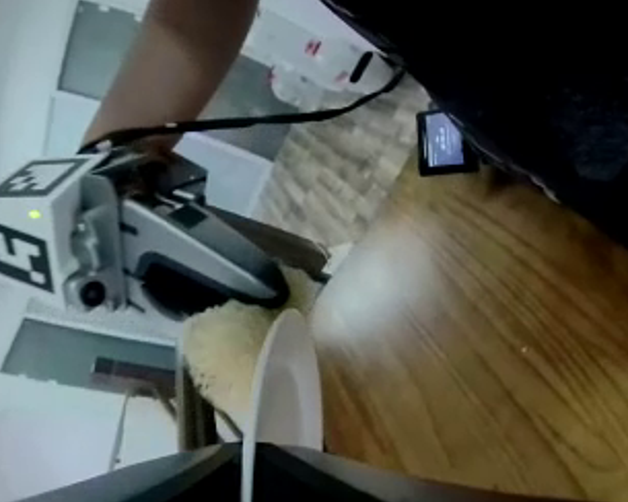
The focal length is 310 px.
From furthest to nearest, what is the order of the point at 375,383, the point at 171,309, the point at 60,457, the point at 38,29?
the point at 60,457, the point at 38,29, the point at 375,383, the point at 171,309

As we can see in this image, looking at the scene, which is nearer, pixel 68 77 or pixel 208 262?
pixel 208 262

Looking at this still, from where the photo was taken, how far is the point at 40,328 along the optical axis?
2.62 metres

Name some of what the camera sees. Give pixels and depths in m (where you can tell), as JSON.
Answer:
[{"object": "wooden bench", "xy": [517, 356], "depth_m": 0.386}, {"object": "white plate", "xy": [285, 391]}]

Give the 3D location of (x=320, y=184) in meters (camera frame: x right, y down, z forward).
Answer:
(0.052, -0.493, 2.314)

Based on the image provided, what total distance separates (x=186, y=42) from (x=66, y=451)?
12.598ft

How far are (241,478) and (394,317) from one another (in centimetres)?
53.1

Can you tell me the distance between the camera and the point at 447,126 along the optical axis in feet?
1.70

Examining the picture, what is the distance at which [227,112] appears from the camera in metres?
2.84

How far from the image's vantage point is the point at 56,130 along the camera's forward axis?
91.31 inches

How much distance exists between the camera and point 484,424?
38.6 centimetres

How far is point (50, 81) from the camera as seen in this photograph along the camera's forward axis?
6.845ft

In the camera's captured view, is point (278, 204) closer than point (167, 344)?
Yes

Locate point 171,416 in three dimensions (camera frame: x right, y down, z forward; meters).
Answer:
(-0.997, 1.204, 1.896)

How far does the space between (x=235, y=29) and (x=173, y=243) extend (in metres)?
0.23

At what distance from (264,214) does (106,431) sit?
276.9 cm

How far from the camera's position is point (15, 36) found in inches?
67.69

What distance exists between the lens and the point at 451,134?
1.679 ft
